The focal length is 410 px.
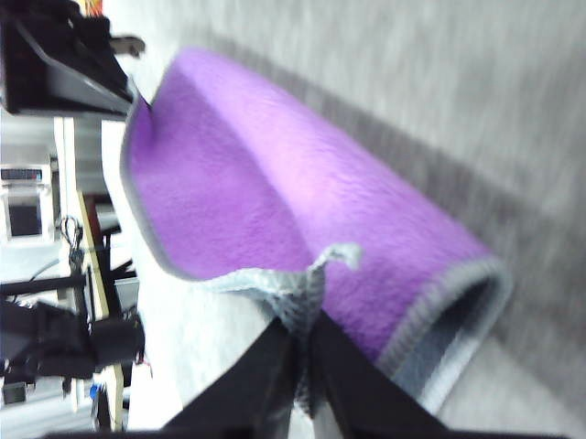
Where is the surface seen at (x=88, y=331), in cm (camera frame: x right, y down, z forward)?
(-28.2, 15.1, 55.3)

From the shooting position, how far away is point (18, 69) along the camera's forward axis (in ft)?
0.849

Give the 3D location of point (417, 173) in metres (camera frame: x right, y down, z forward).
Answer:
(0.039, -0.015, 0.137)

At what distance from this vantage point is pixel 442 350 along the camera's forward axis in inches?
4.94

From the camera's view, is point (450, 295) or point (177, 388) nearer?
point (450, 295)

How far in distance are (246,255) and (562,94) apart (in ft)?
0.429

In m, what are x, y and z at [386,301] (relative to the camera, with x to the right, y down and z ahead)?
(0.026, 0.025, 0.123)

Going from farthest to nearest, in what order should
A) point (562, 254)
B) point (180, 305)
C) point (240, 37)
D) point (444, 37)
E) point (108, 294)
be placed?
point (108, 294) → point (180, 305) → point (240, 37) → point (444, 37) → point (562, 254)

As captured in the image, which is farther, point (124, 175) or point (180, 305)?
point (180, 305)

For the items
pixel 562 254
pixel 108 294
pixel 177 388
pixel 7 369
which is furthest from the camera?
pixel 108 294

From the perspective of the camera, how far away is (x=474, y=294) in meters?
0.118

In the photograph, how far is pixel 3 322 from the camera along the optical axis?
468mm

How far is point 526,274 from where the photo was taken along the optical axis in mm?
108

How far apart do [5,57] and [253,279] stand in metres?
0.249

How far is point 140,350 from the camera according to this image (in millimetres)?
574

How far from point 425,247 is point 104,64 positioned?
0.250m

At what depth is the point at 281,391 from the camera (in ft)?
0.279

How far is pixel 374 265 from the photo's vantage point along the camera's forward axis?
0.428 ft

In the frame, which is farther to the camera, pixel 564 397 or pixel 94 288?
pixel 94 288

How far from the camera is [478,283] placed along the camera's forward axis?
11.5cm

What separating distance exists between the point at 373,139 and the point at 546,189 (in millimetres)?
65

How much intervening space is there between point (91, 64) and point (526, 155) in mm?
264

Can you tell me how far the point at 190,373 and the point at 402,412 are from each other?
34.4cm
